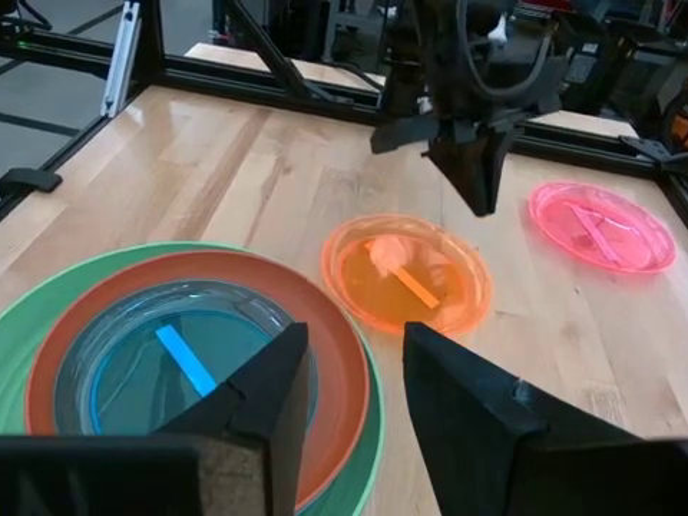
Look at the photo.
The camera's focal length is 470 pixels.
The approach depth from the fingertips to the red-orange plate at (341, 357) is about 6.6 inches.
